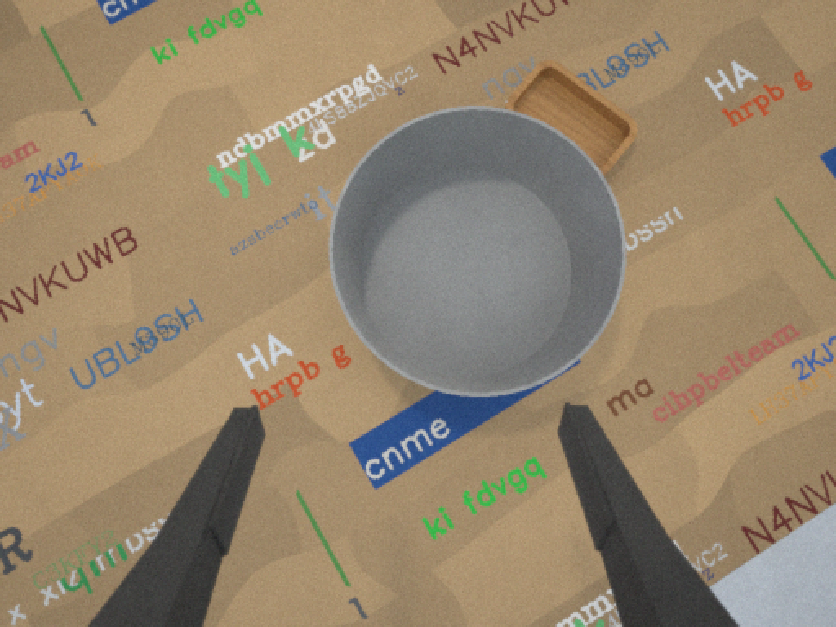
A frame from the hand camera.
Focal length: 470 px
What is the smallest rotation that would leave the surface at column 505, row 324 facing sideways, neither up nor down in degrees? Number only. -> 90
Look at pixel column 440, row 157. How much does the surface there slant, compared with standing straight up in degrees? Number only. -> 10
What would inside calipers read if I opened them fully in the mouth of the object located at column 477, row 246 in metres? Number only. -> 0.130
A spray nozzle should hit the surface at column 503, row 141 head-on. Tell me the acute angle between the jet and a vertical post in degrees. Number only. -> 84
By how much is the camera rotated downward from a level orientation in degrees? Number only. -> 83
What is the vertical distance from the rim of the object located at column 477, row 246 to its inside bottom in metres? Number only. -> 0.052
